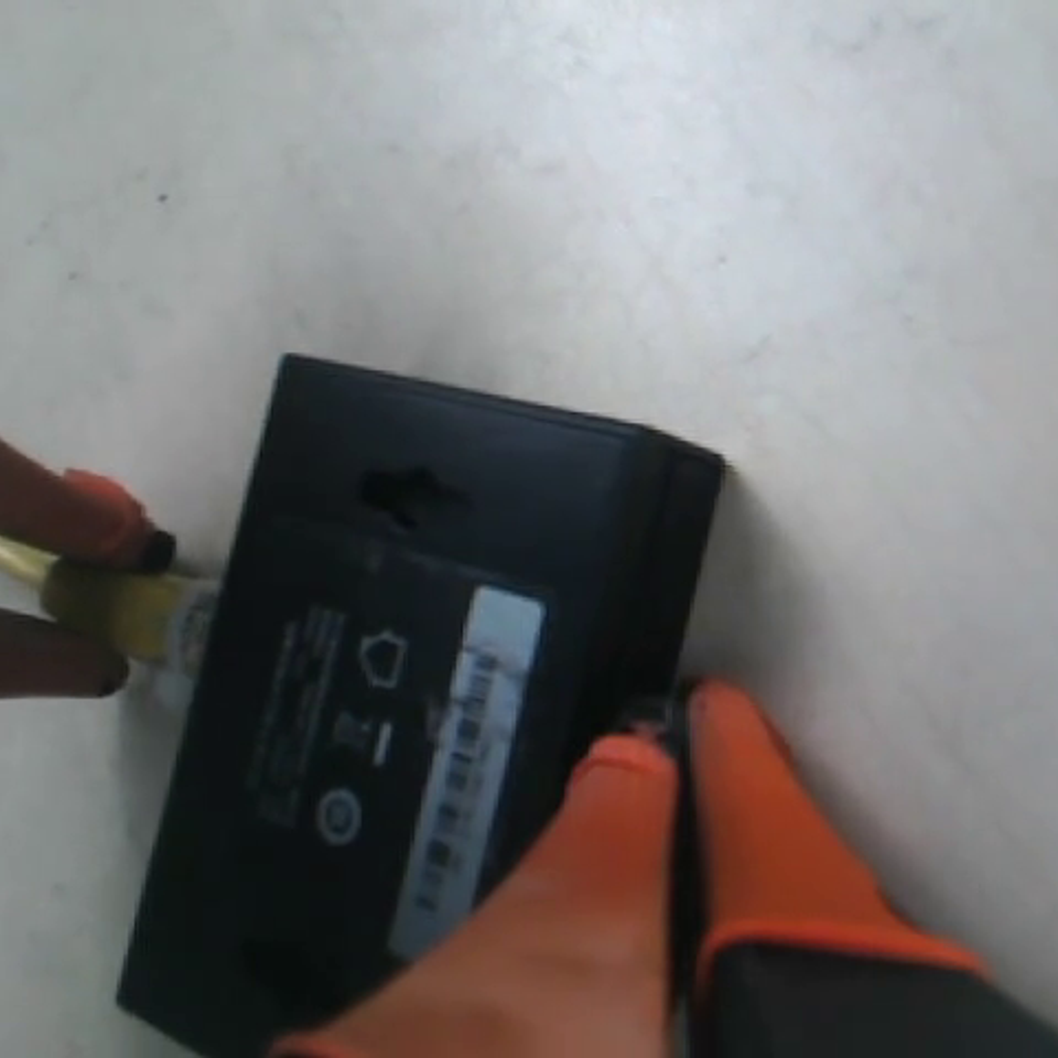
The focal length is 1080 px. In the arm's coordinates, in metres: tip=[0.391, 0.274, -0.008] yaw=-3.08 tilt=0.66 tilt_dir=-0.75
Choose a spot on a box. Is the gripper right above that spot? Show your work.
Box: pixel (433, 662)
Where the gripper would land: (714, 763)
Error right in the picture ≈ -0.019 m
Error up in the picture ≈ 0.012 m
Picture right, in the arm's axes = (cos(yaw), sin(yaw)) = (cos(-3.08), sin(-3.08)) = (-0.998, -0.062)
Picture up, in the arm's axes = (-sin(yaw), cos(yaw)) = (0.062, -0.998)
Move = error right × picture right + error up × picture up = -0.019 × (-0.998, -0.062) + 0.012 × (0.062, -0.998) = (0.020, -0.011) m
Goal = tip + move = (0.391, 0.274) + (0.020, -0.011) = (0.411, 0.263) m
Length of the move = √(0.020² + (-0.011)²) = 0.023 m
Lined up (within 0.02 m)? 0.023 ≥ 0.02, so no
